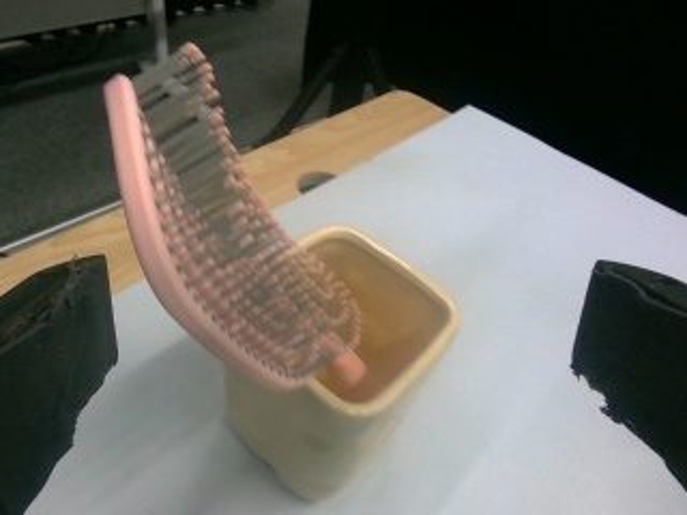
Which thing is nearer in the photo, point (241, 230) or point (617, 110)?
point (241, 230)

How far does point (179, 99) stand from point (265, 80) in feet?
6.087

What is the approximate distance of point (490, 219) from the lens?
44.0 centimetres

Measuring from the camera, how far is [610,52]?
2.771 ft

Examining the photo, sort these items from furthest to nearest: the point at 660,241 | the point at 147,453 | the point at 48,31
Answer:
1. the point at 48,31
2. the point at 660,241
3. the point at 147,453

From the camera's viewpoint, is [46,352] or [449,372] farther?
[449,372]

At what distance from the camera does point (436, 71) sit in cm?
128.2

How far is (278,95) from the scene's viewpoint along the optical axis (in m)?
1.748

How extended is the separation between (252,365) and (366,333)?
13.8 cm

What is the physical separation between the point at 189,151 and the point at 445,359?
0.259 meters

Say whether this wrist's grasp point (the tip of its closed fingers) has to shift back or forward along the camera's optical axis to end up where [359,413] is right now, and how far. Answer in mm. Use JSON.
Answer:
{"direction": "forward", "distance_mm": 52}

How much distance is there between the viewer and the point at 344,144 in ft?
1.706

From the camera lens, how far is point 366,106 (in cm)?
57.7

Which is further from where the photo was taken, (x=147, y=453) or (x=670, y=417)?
(x=147, y=453)

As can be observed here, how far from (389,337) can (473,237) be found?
0.200 meters

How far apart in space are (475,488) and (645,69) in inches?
31.86

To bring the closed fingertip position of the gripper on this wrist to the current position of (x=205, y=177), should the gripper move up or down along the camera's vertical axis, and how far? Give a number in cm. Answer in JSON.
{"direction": "up", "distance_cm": 2.7}

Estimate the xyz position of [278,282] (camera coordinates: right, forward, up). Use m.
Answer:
(-0.020, 0.138, -0.007)

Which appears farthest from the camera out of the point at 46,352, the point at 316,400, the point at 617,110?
the point at 617,110

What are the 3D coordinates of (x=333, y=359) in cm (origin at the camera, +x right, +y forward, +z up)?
(-0.4, 16.2, -3.5)

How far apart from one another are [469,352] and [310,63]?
136.6cm

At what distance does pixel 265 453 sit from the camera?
239mm

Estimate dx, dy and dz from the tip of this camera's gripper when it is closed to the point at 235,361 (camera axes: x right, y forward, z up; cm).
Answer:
(-2.9, 1.1, -2.1)

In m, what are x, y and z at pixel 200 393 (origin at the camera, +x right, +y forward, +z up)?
(-0.085, 0.271, -0.081)

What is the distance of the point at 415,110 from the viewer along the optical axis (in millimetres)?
597

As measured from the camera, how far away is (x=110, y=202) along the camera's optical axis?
1217 millimetres

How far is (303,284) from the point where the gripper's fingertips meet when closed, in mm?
37
